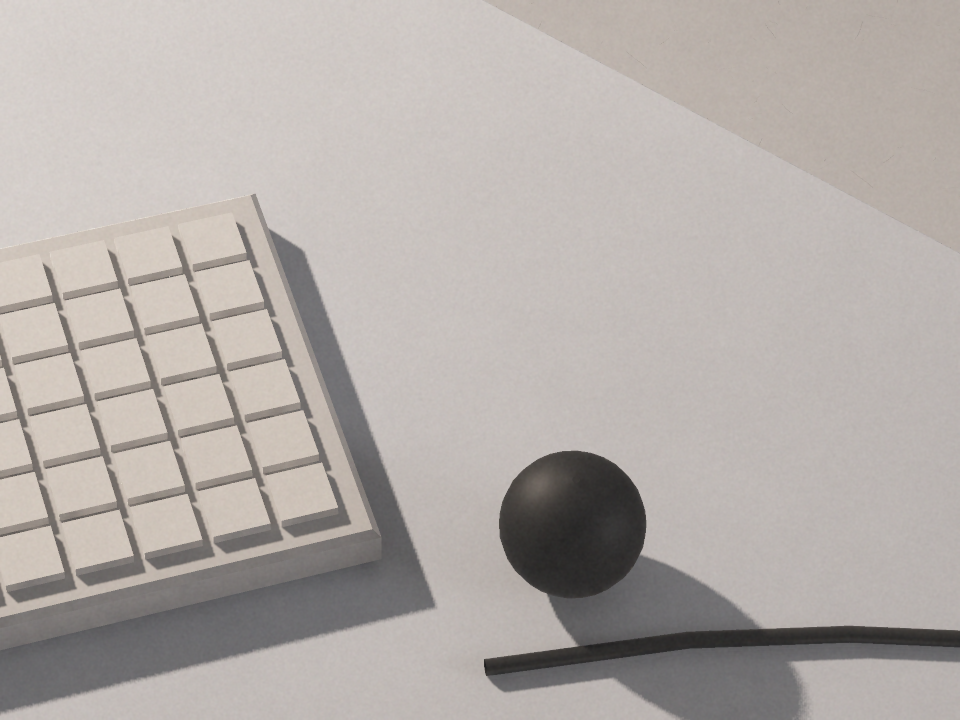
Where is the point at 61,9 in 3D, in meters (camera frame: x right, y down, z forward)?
(-0.130, -0.109, 1.114)

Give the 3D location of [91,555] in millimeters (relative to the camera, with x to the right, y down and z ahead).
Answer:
(-104, 52, 963)

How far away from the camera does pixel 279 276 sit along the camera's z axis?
1030 millimetres

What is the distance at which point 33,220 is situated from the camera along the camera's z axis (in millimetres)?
1059

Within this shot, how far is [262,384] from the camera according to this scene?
100.1 centimetres

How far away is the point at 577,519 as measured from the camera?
3.117 ft

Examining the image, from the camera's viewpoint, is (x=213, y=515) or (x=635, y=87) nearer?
(x=213, y=515)

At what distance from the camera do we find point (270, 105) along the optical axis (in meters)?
1.091

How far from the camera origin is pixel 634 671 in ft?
3.163

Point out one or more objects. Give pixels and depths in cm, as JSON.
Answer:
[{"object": "ball", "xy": [572, 524], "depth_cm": 95.0}]

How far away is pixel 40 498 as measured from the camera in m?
0.974

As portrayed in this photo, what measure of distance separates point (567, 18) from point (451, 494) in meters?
1.306

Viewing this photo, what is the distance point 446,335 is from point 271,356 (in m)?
0.056

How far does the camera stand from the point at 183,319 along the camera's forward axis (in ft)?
3.331

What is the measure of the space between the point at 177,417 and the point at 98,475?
0.029m

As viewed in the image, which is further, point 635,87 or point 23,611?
point 635,87

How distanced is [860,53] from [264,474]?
133.5 cm

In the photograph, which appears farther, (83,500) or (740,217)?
(740,217)
